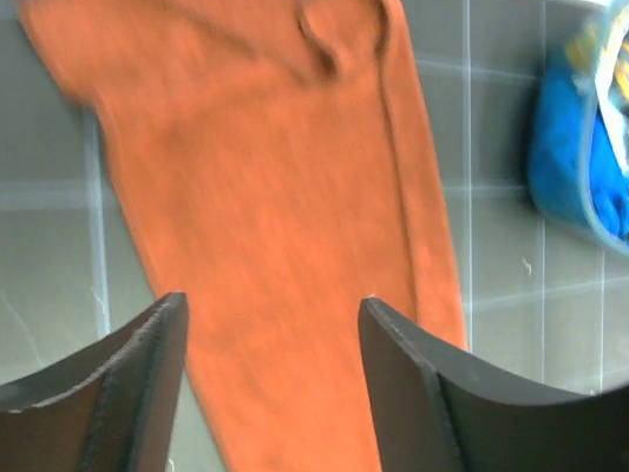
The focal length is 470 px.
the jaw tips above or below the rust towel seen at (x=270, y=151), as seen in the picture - below
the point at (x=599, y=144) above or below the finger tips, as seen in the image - above
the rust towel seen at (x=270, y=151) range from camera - 0.33 m
